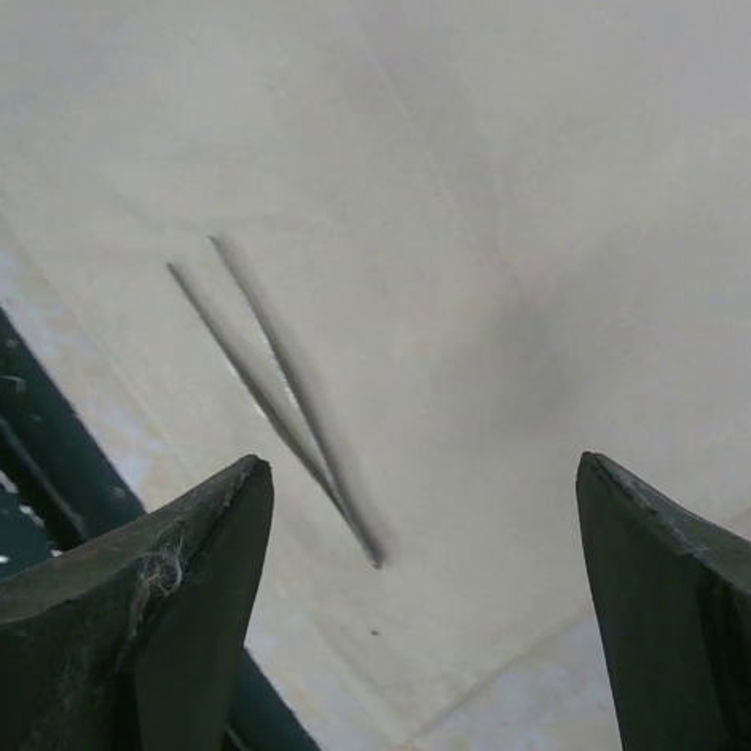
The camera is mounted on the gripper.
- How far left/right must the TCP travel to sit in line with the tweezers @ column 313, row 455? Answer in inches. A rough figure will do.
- left: 2 inches
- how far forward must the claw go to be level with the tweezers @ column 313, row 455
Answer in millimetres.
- 67 millimetres
